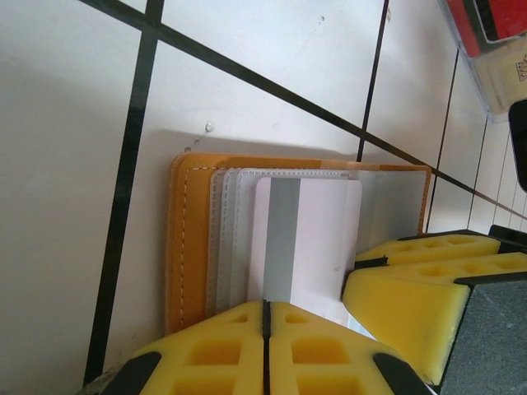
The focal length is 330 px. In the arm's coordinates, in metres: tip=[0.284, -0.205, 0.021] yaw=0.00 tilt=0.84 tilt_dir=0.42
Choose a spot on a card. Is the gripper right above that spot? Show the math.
Card: pixel (317, 239)
Where the gripper would land: (235, 302)
Offset right in the image ≈ 0.025 m
Offset up in the image ≈ 0.019 m
Image right, in the arm's axes = (cos(yaw), sin(yaw)) = (cos(0.00), sin(0.00)) = (1.000, 0.000)
Image up, in the arm's axes = (-sin(yaw), cos(yaw)) = (0.000, 1.000)
Move = offset right × image right + offset up × image up = 0.025 × (1.000, 0.000) + 0.019 × (0.000, 1.000) = (0.025, 0.019) m
Goal = tip + move = (0.284, -0.205) + (0.025, 0.019) = (0.309, -0.186) m
Length of the move = √(0.025² + 0.019²) = 0.031 m
Lined up (within 0.02 m)? 0.031 ≥ 0.02, so no
